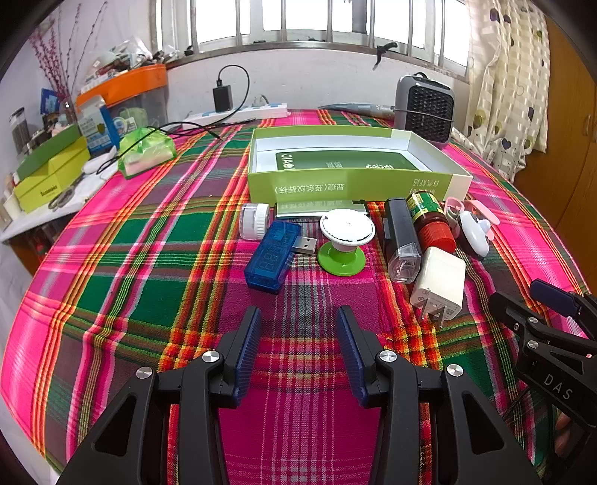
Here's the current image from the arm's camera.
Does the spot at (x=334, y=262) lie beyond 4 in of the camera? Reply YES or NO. YES
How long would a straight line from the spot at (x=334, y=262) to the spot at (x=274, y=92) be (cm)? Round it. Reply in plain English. Straight-line distance, the spot at (x=334, y=262) to the spot at (x=274, y=92): 68 cm.
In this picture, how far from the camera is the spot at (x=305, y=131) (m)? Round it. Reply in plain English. Along the camera's viewing axis, the spot at (x=305, y=131) is 0.28 m out.
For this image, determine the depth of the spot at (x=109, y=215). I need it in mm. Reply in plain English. The estimated depth of the spot at (x=109, y=215) from the camera is 210 mm.
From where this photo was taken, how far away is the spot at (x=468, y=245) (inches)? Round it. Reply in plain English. The distance between the lens and the spot at (x=468, y=245) is 6 in.
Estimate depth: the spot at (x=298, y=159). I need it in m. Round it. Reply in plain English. The camera sees the spot at (x=298, y=159) at a depth of 0.27 m.
